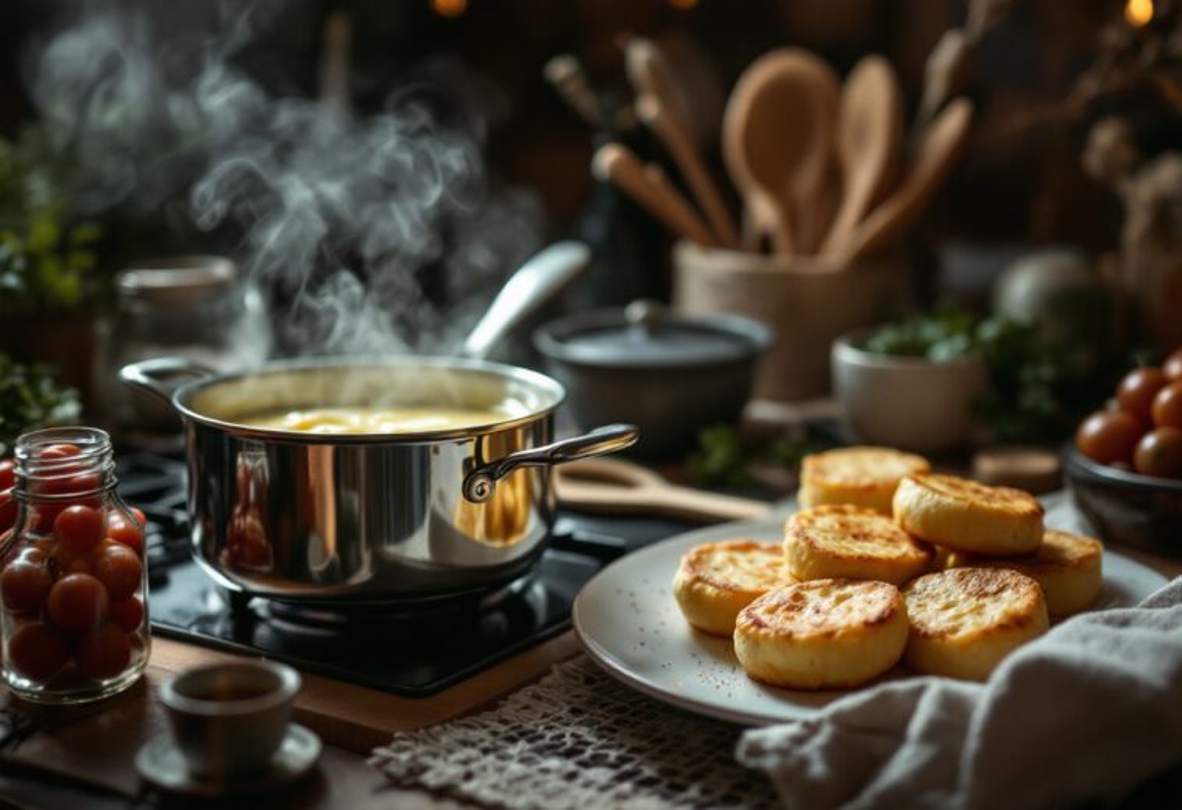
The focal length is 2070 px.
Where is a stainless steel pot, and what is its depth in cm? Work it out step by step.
Position in the image: (368, 479)
Endpoints: (191, 470), (630, 442)
Size in the image = sqrt((630 - 191)^2 + (470 - 442)^2) = 440 px
True size ≈ 20.8 cm
Depth = focal length * true size / size in the image = 2070 * 20.8 / 440 = 97.9 cm
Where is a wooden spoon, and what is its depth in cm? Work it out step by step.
Position in the image: (643, 493)
Endpoints: (554, 478), (766, 514)
Size in the image = sqrt((766 - 554)^2 + (514 - 478)^2) = 215 px
True size ≈ 12.8 cm
Depth = focal length * true size / size in the image = 2070 * 12.8 / 215 = 123.2 cm
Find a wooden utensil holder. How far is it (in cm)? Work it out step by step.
Position in the image: (789, 306)
Endpoints: (674, 287), (892, 316)
Size in the image = sqrt((892 - 674)^2 + (316 - 287)^2) = 220 px
True size ≈ 15.4 cm
Depth = focal length * true size / size in the image = 2070 * 15.4 / 220 = 144.9 cm
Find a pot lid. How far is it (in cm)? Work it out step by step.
Position in the image: (652, 337)
Endpoints: (537, 337), (771, 337)
Size in the image = 771 - 537 = 234 px
True size ≈ 15.4 cm
Depth = focal length * true size / size in the image = 2070 * 15.4 / 234 = 136.2 cm
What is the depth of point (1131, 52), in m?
1.39
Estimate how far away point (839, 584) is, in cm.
95.5
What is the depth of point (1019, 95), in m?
1.58
